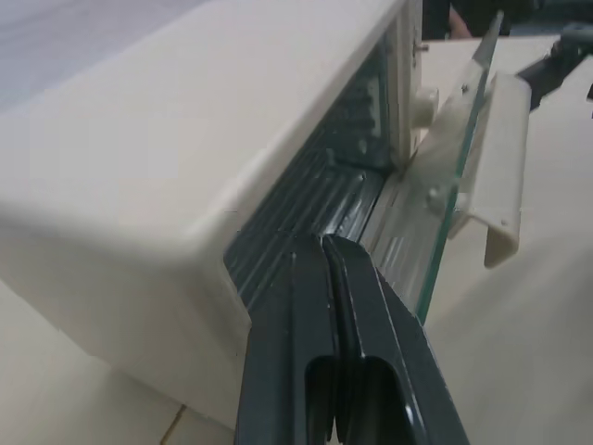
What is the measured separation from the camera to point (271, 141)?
0.102 meters

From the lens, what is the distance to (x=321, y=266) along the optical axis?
71 millimetres

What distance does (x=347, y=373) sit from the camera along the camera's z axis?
0.060m

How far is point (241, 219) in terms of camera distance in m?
0.087

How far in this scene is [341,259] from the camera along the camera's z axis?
74 mm

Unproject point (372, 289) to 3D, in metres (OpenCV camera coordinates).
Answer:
(0.014, 0.012, 0.069)

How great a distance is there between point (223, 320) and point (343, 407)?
0.137 ft

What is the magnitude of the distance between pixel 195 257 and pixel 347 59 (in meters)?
0.101

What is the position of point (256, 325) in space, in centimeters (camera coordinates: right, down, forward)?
(-0.7, 1.7, 6.2)

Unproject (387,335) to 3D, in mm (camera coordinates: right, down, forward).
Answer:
(15, 19, 61)

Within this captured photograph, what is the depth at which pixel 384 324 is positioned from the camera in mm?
63

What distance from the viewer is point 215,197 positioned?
0.085 metres

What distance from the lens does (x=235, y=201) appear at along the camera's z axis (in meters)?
0.086

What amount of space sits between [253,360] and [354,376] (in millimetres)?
17

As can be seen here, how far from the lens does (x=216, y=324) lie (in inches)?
3.71
